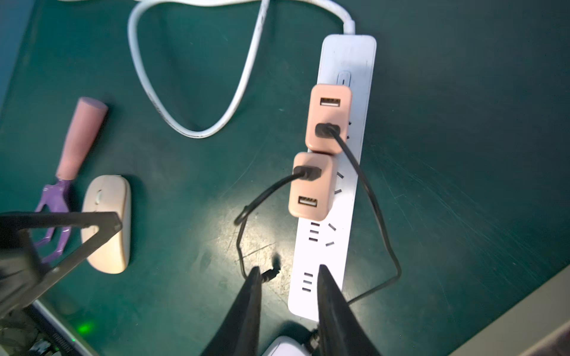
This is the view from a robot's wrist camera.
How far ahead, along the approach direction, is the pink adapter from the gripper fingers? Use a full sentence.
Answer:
Along where the gripper points, the separation between its tips and the pink adapter is 6.6 cm.
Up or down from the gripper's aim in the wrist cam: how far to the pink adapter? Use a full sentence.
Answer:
On the wrist cam picture, the pink adapter is away from where the fingers aim, vertically, by 5.9 cm up.
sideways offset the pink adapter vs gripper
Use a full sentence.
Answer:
To line the gripper up with the pink adapter, it needs to move 2.2 cm right.
